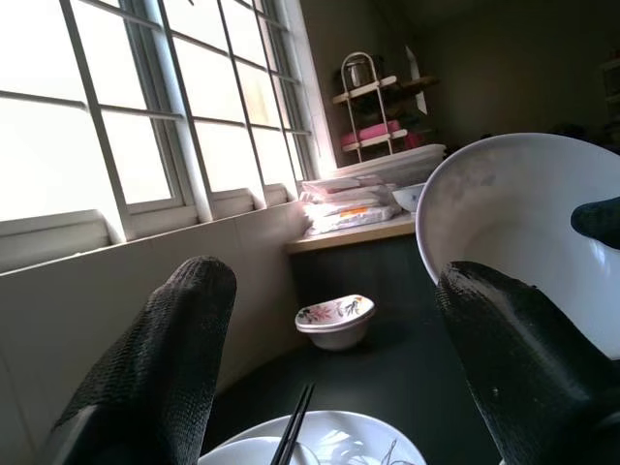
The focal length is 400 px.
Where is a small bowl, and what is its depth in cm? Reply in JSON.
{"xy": [341, 312], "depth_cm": 71.4}
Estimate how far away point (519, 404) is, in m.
0.067
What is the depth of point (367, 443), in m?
0.338
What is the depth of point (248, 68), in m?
0.998
